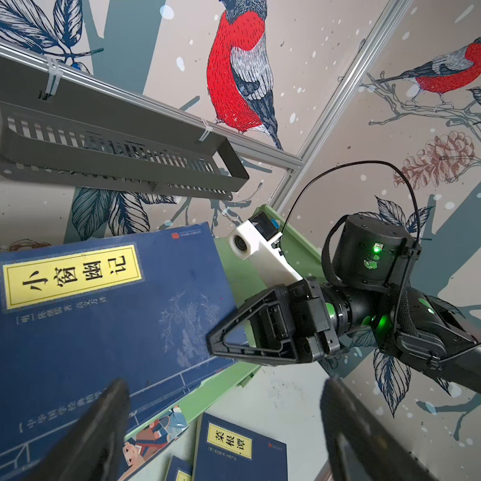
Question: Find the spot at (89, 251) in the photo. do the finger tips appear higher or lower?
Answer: lower

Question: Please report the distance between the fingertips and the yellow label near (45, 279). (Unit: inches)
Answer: 6.5 in

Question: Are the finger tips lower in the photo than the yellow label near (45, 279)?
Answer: yes

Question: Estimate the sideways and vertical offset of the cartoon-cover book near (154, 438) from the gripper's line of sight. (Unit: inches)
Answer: 3.3 in to the left / 10.7 in down

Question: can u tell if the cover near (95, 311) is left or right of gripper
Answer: left

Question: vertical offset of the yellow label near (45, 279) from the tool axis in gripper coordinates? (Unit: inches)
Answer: 1.1 in down

